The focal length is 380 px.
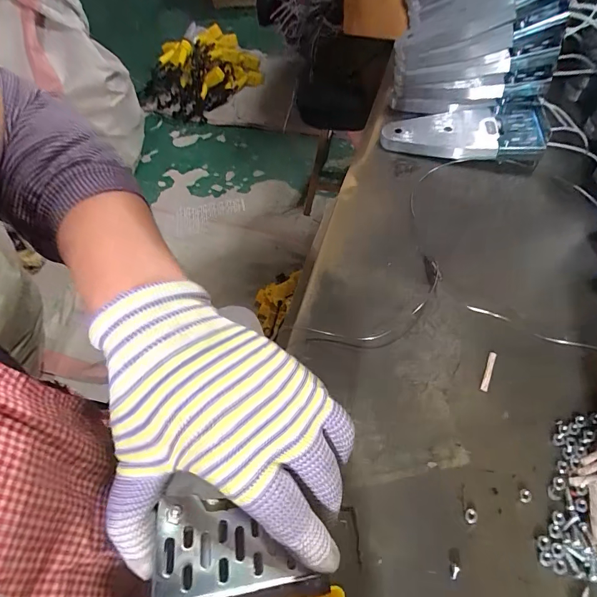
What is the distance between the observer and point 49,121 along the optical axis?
253mm

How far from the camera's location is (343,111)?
3.659 ft

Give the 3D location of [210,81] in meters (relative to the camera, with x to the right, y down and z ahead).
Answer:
(-0.391, -0.981, 1.771)

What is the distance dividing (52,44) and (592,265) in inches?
60.03

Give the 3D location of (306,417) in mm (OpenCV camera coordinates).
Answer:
(4, 57, 178)

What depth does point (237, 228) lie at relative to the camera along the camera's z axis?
1457mm

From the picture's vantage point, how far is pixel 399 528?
212 mm

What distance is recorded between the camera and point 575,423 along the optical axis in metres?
0.232

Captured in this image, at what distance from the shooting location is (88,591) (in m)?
0.202

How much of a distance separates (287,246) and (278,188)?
333mm

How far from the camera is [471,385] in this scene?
0.253 m

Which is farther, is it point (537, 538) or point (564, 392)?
point (564, 392)

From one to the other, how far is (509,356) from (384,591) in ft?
0.557

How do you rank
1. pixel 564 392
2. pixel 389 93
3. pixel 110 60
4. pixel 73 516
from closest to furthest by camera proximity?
pixel 73 516 < pixel 564 392 < pixel 389 93 < pixel 110 60

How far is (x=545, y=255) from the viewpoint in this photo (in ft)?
1.066

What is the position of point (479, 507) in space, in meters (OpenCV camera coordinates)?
(0.109, 0.125, 0.214)

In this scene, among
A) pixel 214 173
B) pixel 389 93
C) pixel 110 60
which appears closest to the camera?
pixel 389 93

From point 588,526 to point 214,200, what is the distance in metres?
1.491

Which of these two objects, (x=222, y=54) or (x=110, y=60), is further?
(x=222, y=54)

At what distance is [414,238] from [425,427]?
0.552 ft

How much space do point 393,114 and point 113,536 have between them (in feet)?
1.498

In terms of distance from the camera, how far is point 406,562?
0.663 feet
